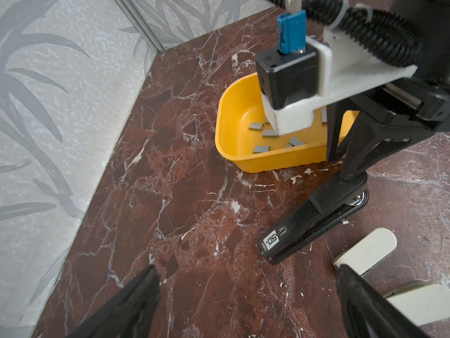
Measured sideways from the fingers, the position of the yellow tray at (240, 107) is 1.0 centimetres to the left.
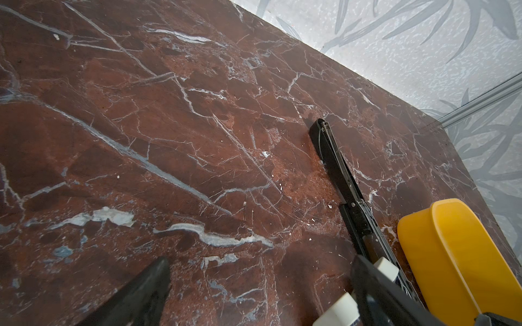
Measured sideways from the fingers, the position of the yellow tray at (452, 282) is 25.5 centimetres to the right.
